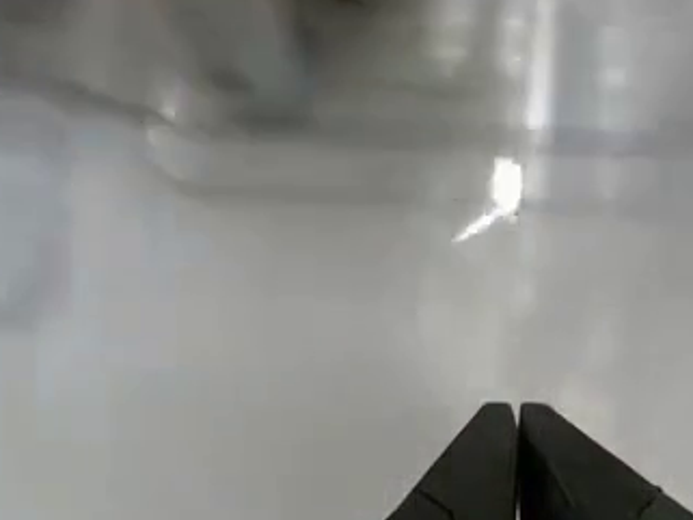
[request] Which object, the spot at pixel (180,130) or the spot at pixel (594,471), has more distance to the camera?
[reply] spot at pixel (180,130)
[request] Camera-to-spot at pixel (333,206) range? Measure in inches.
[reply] 11.4
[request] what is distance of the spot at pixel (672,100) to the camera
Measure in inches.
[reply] 11.2
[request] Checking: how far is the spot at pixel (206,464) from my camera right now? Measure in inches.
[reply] 10.7
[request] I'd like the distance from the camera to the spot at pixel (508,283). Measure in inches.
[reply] 10.8
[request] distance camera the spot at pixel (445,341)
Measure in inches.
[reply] 10.7
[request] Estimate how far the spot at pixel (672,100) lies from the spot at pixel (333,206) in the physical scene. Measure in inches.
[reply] 5.9
